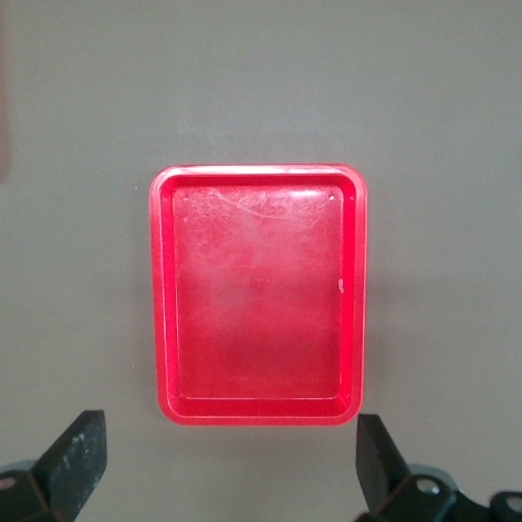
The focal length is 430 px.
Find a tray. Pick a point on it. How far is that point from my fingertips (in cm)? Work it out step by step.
Where the fingertips would meet: at (235, 423), depth ≈ 16.4 cm
Tray: at (259, 246), depth ≈ 55.5 cm
Forward = object depth - fingertip depth = 55.5 - 16.4 = 39.1 cm
Right of the fingertips ≈ 0.5 cm
Down from the fingertips ≈ -8.7 cm
Straight-line distance = √(forward² + right² + down²) = √(39.1² + 0.5² + (-8.7)²) = 40.1 cm
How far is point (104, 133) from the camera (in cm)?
54.3
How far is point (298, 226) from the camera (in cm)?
55.0
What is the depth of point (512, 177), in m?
0.537
